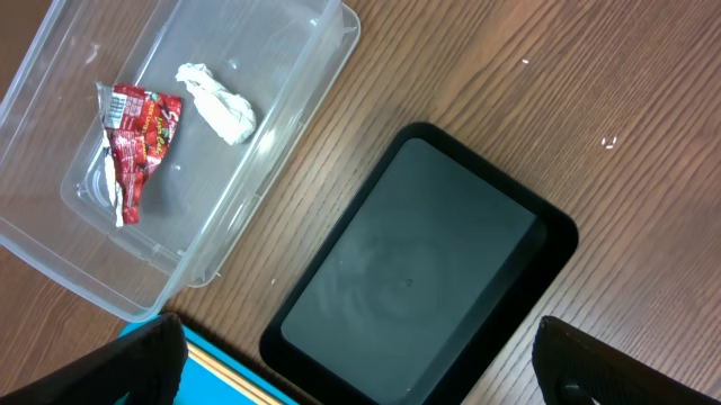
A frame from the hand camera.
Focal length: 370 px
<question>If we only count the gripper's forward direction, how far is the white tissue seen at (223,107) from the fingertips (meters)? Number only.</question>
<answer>0.270</answer>
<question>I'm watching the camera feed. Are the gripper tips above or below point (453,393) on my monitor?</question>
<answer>Above</answer>
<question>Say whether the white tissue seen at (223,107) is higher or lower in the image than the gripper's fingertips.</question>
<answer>Higher</answer>
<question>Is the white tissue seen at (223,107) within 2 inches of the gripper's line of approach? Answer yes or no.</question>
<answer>No</answer>
